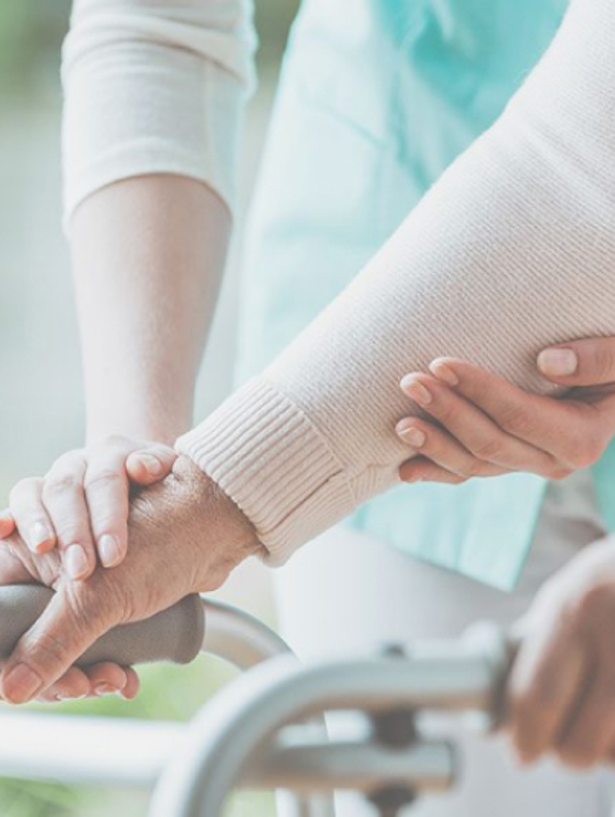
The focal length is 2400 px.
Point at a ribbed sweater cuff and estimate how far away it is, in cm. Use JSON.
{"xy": [272, 466], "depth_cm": 126.8}
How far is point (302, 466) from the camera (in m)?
1.271
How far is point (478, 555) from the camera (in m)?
1.525
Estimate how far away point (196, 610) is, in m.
1.220
